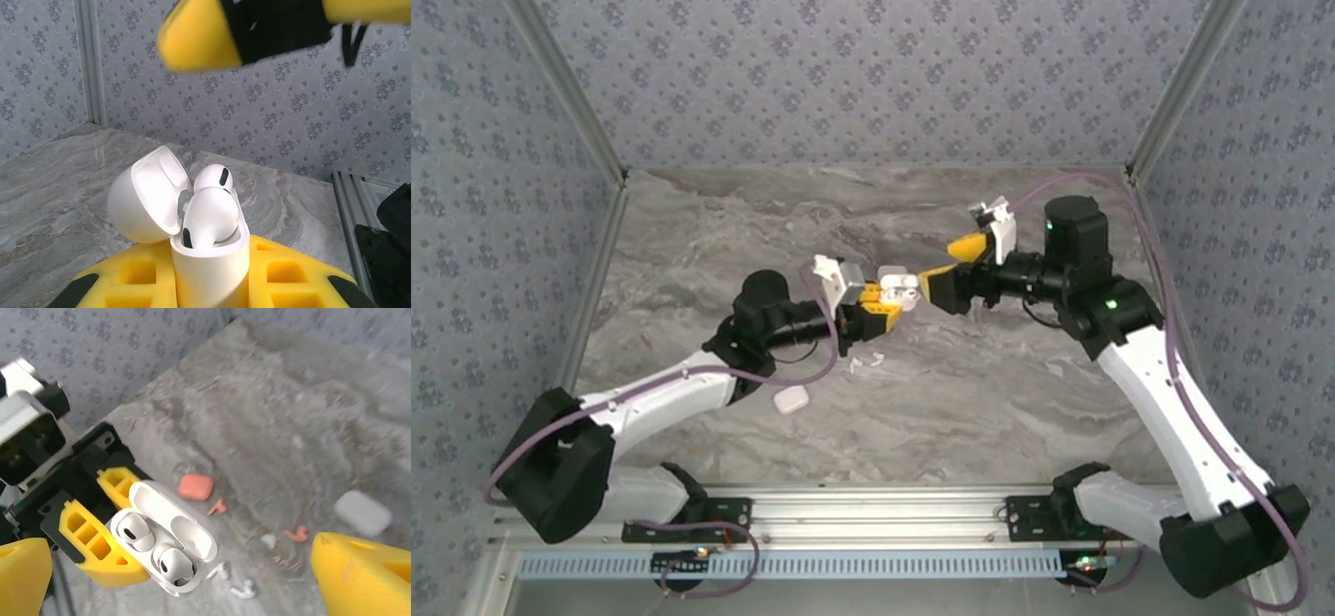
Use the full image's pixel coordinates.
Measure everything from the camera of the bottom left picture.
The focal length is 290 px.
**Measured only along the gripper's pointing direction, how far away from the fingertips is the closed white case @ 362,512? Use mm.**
215

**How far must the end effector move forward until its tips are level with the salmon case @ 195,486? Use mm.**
331

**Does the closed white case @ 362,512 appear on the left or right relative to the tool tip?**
right

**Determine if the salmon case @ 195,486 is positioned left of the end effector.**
no

